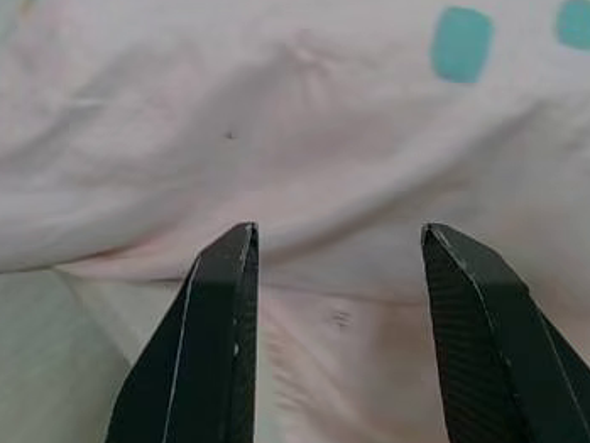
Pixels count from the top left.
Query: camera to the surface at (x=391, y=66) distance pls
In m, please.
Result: That's 0.215 m.
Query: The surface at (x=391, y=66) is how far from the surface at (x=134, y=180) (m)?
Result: approx 0.108 m
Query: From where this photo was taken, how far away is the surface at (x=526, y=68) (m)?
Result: 0.206 m, roughly.
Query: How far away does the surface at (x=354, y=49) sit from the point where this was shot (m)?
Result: The camera is 0.217 m from the surface at (x=354, y=49).
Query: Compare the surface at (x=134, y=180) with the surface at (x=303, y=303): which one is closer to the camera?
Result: The surface at (x=134, y=180), I think.
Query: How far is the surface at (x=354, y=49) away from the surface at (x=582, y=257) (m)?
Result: 0.103 m or so.
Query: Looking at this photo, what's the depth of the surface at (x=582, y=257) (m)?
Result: That's 0.234 m.
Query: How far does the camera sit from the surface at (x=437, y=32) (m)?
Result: Approximately 0.210 m.
